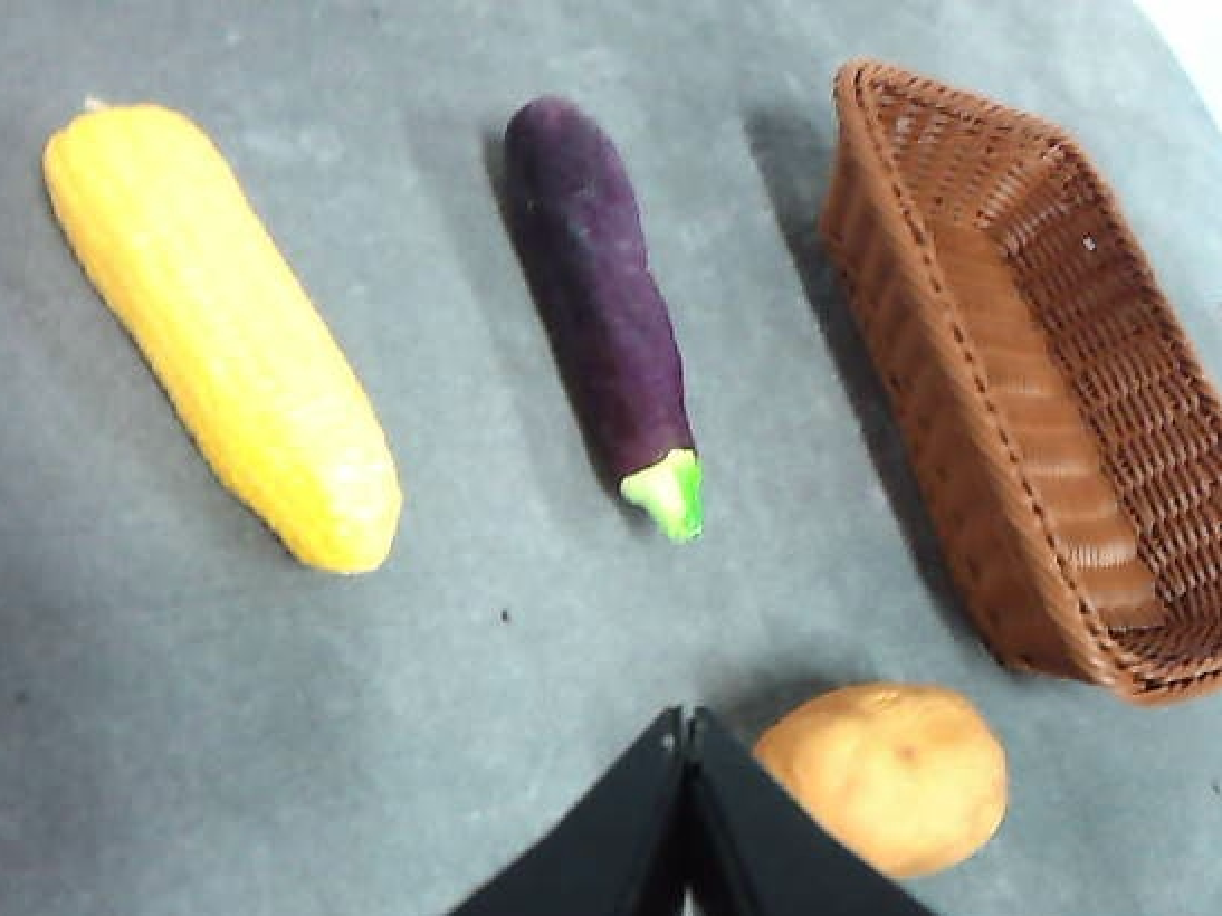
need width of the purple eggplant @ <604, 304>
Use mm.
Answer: 44
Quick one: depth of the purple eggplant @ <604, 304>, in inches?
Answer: 13.0
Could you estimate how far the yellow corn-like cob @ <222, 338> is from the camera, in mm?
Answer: 247
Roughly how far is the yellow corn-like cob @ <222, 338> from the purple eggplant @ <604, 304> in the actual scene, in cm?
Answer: 12.2
